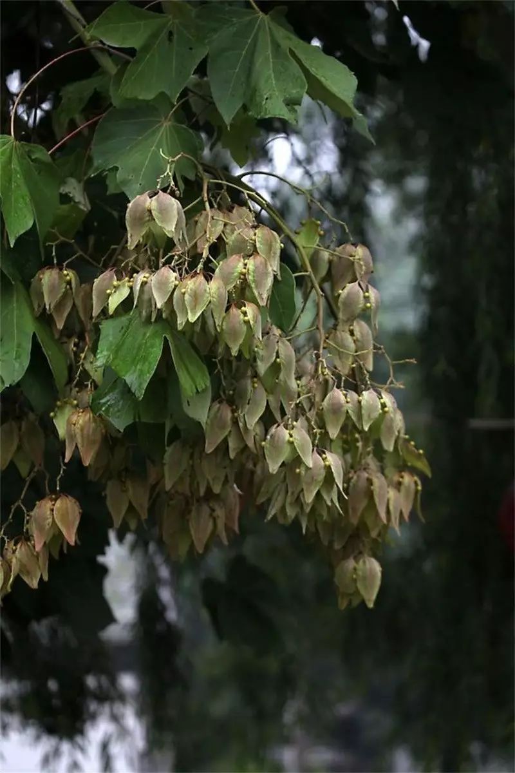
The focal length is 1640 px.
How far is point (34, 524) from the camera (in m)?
1.939
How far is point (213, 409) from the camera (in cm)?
193.3
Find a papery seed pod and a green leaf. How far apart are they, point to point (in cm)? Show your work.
Papery seed pod: at (87, 434), depth ≈ 191.1 cm
Green leaf: at (326, 80), depth ≈ 201.7 cm
Offset in the image plane ≈ 51.7 cm
Depth offset = 201.7 − 191.1 = 10.6 cm
Straight-line distance = √(offset in the image plane² + depth offset²) = √(51.7² + 10.6²) = 52.8 cm
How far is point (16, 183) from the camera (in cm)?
195.9
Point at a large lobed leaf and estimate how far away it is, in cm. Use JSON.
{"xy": [146, 353], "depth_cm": 182.0}
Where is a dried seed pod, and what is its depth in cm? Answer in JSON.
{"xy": [67, 516], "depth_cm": 194.1}
